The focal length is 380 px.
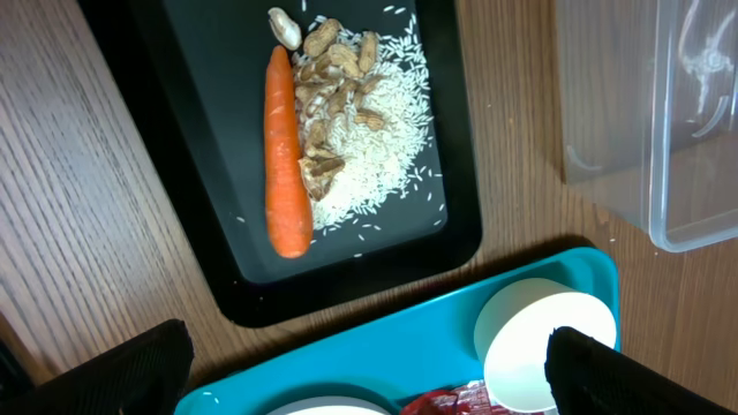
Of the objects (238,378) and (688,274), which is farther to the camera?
(688,274)

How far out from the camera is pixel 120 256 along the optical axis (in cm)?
26.2

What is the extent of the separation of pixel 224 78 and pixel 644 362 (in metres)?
0.51

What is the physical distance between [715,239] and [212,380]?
1.244ft

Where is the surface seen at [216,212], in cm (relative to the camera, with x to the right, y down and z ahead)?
(-10.8, 0.3, 26.2)

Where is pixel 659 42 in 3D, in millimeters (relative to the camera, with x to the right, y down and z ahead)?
(142, -82, 183)

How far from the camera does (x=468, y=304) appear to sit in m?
0.34

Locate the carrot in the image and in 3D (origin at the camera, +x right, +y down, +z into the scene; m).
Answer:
(288,150), at (-0.051, -0.037, 0.236)

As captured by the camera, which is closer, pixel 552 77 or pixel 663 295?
pixel 552 77

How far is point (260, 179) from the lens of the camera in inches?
10.26

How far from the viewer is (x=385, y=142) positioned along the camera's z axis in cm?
26.0

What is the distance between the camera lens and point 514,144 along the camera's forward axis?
29.3cm

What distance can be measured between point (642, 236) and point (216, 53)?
39.6 cm

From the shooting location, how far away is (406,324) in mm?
330

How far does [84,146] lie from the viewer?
23.5cm

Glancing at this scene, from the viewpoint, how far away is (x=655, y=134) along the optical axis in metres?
0.20

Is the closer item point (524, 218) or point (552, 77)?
point (552, 77)

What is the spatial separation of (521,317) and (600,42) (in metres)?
0.20
